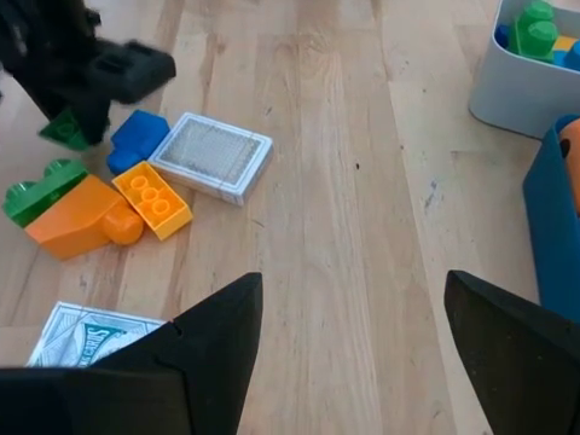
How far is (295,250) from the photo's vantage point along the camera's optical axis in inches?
12.20

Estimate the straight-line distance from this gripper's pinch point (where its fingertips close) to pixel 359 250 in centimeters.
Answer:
20.3

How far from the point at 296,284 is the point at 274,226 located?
0.054 metres

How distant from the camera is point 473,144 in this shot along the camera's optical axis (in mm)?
361

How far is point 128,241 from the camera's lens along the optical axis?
0.308 m

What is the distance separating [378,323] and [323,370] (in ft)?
0.171

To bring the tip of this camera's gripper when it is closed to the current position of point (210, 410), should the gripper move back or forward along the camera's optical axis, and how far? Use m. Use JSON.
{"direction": "back", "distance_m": 0.039}

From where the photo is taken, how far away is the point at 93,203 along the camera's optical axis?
0.303m

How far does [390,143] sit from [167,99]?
0.229 metres

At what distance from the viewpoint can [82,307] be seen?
293 mm

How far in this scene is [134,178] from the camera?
330mm

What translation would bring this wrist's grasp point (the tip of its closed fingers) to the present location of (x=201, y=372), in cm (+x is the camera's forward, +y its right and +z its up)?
(-4.4, -3.2, -0.6)

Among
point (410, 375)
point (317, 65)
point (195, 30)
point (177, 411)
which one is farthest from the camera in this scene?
point (195, 30)

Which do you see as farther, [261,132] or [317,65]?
[317,65]

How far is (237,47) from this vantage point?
443 millimetres

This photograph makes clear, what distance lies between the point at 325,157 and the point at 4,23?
0.240 meters

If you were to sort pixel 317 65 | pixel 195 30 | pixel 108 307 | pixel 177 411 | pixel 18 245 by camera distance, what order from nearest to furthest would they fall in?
pixel 177 411 < pixel 108 307 < pixel 18 245 < pixel 317 65 < pixel 195 30

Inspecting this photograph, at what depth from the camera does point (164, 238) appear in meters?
0.314

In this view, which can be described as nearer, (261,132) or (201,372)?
(201,372)

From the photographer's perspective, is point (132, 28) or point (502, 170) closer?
point (502, 170)

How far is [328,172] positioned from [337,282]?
10.5 centimetres

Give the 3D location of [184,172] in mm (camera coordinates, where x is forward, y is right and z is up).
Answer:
(331, -87, 38)

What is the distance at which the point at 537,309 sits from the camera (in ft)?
0.245

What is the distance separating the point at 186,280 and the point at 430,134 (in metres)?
0.259

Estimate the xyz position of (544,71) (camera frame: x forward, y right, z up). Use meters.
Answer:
(0.303, 0.208, 0.119)

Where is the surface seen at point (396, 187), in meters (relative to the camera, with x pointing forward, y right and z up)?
(0.338, 0.095, 0.026)

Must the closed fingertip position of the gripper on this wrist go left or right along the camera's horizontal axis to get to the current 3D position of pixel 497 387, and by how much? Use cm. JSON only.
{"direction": "right", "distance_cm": 2.5}
